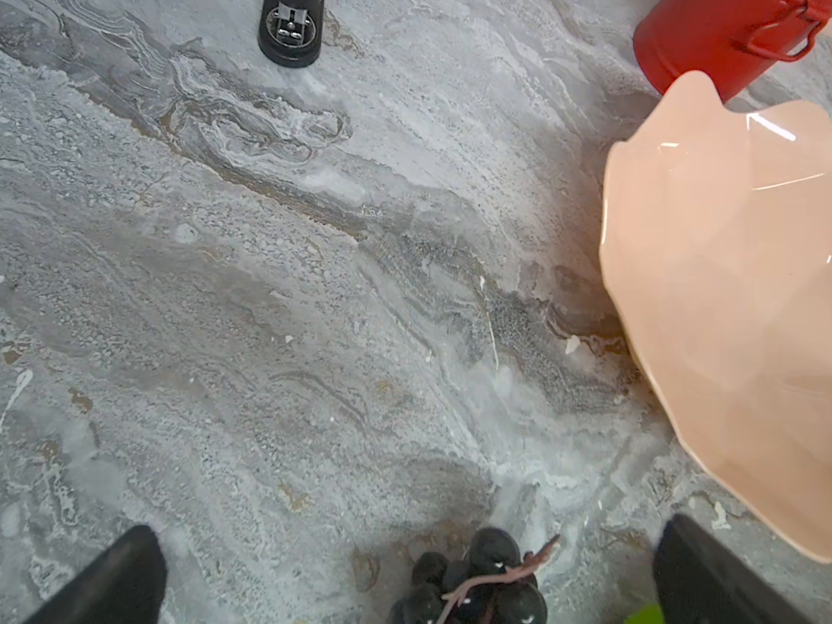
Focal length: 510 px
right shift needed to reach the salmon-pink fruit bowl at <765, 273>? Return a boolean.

true

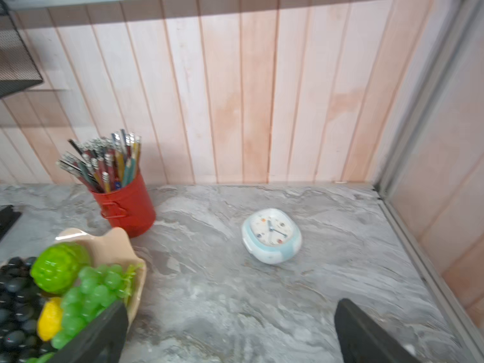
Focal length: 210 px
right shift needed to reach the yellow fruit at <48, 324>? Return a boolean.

false

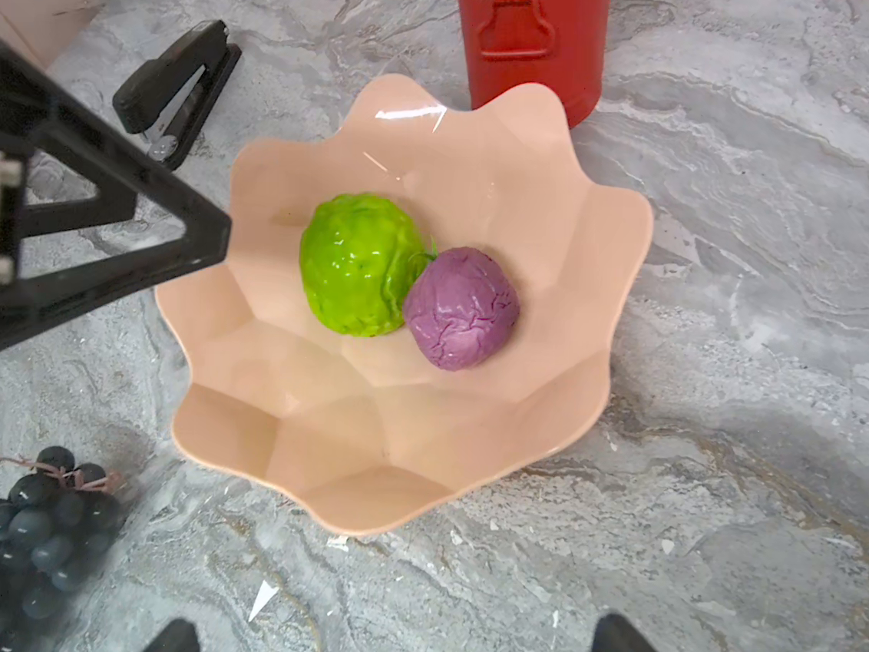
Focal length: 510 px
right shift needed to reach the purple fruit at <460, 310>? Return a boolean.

true

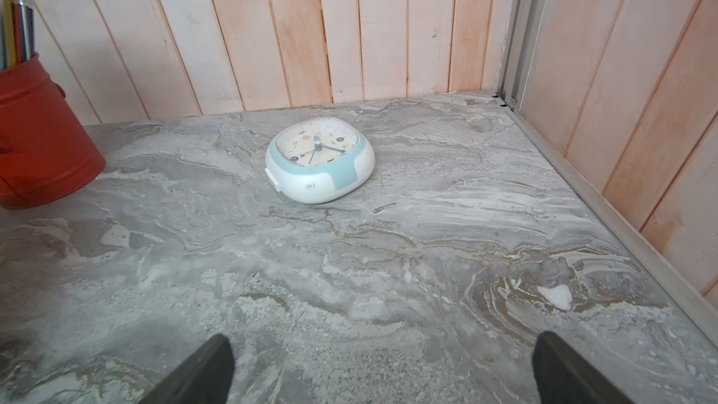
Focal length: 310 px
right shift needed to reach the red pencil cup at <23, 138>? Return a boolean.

false

